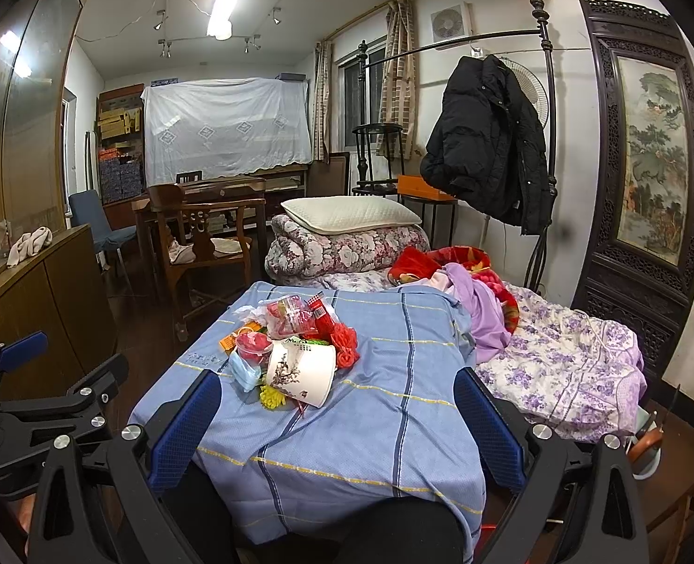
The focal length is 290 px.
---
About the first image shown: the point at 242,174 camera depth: 3.01m
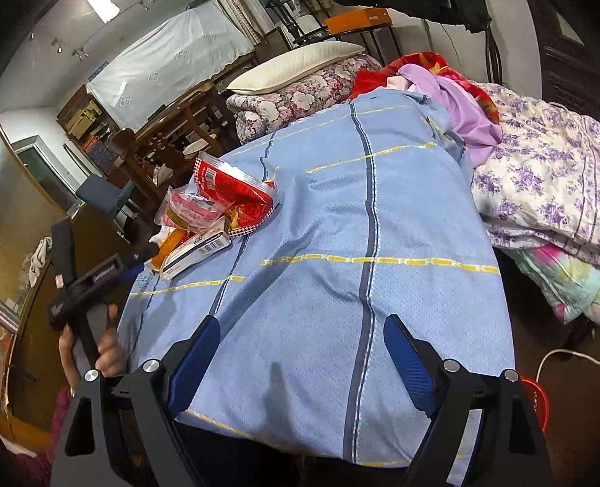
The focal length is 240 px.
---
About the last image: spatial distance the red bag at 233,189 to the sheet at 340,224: 0.12m
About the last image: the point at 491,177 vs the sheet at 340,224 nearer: the sheet at 340,224
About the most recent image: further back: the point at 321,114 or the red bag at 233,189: the point at 321,114
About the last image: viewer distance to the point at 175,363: 0.07m
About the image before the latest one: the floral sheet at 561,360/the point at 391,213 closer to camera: the floral sheet at 561,360
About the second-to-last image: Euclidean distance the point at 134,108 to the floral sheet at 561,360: 4.08m
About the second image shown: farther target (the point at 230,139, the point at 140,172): the point at 230,139
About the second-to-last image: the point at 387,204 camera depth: 1.53m
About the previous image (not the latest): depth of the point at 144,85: 2.12m
